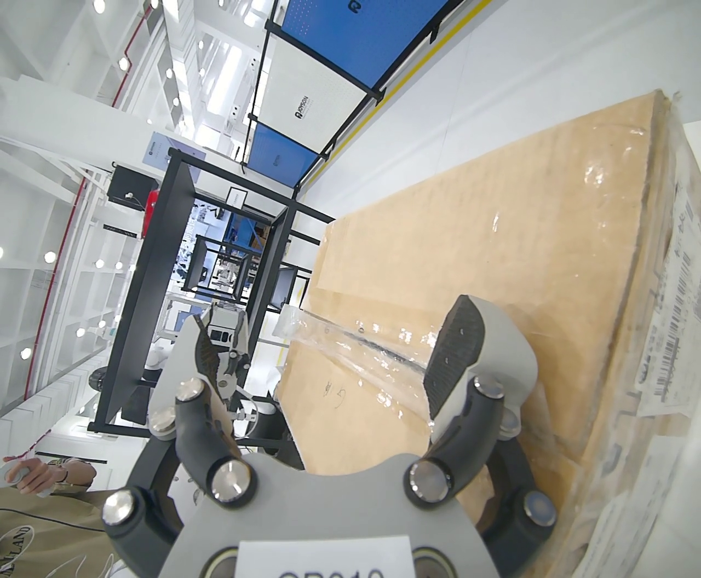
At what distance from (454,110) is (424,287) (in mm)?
1664

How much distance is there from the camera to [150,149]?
123.80 inches

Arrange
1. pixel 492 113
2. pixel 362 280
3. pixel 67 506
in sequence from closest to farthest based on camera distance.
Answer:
pixel 362 280, pixel 67 506, pixel 492 113

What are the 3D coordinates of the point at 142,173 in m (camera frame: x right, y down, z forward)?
(-2.515, -1.476, 3.213)

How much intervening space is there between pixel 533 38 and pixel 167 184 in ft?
5.202

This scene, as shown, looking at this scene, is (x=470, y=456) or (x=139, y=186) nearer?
(x=470, y=456)

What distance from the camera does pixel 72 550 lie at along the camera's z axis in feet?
1.697

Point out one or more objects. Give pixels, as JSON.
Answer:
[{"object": "label", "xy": [666, 351]}]

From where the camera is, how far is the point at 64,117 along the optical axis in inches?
111.56

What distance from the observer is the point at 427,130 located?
155.6 cm

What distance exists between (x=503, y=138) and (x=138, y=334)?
1.532 metres

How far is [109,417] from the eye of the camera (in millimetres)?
708

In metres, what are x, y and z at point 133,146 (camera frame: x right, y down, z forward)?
(-2.568, -1.767, 3.096)

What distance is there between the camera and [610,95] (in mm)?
717

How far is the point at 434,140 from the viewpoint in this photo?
1.473m

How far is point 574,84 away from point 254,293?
1.416 m

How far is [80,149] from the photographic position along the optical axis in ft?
9.680

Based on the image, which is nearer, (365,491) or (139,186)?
(365,491)
